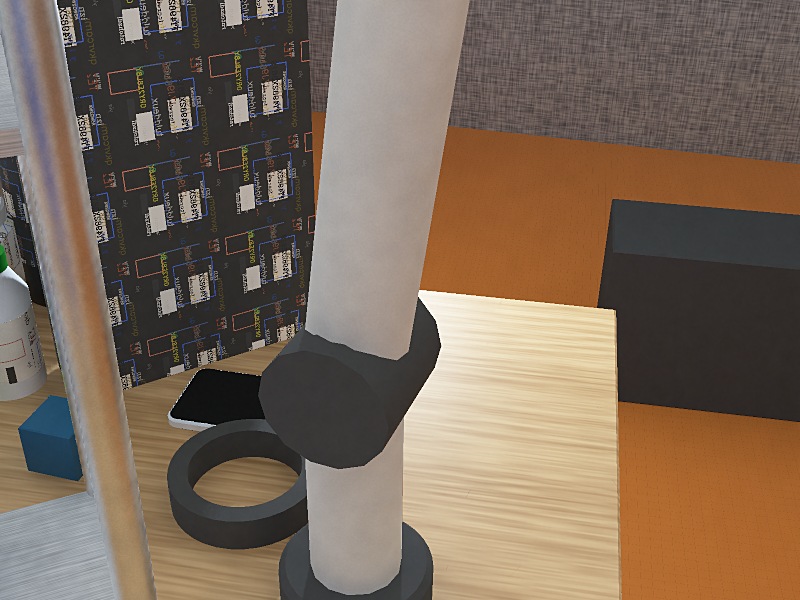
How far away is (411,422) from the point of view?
0.73 meters

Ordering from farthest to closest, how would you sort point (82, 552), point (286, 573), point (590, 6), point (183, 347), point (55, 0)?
point (590, 6)
point (183, 347)
point (82, 552)
point (286, 573)
point (55, 0)

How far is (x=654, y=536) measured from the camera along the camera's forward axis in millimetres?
1569

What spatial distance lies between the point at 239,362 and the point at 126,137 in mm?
213

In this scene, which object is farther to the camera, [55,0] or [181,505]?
[181,505]

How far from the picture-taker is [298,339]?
1.542 feet

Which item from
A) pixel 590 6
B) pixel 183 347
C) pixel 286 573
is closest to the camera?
pixel 286 573

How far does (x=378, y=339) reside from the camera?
0.46 m

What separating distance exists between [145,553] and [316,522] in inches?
4.02

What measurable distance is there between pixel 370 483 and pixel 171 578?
17.4 cm

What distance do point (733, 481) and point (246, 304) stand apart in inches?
46.25

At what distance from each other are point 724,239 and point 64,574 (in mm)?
1417

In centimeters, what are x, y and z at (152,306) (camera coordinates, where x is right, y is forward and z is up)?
(-18.7, 74.0, -0.5)

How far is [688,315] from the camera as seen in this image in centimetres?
174.4

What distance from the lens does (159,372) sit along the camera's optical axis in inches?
30.36

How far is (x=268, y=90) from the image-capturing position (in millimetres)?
709

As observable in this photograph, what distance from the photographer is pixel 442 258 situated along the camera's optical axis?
2.34 metres

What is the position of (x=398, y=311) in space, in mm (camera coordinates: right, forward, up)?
(-1, 453, -5)

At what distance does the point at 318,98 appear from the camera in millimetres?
3120

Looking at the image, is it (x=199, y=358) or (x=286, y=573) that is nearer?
(x=286, y=573)

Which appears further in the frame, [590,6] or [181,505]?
[590,6]

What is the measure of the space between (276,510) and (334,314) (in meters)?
0.21

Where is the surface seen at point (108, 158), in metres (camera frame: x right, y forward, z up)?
(-0.199, 0.668, 0.096)
